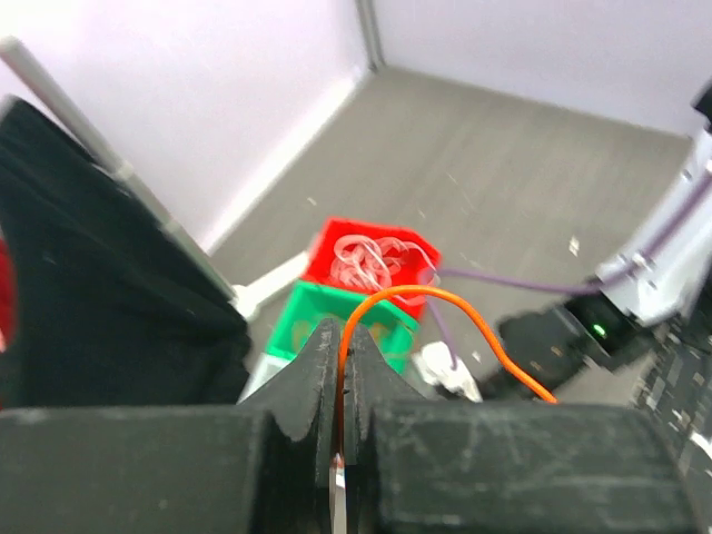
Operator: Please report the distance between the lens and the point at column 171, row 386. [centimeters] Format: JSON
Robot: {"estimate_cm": 59.7}
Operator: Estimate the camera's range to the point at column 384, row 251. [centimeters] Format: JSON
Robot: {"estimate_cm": 75.8}
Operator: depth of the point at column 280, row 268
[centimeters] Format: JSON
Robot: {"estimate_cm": 79.8}
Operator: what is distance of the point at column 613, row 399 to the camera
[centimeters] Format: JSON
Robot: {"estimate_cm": 60.9}
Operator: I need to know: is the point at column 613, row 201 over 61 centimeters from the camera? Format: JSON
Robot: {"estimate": true}
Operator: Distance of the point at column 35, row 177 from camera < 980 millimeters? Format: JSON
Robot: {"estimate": true}
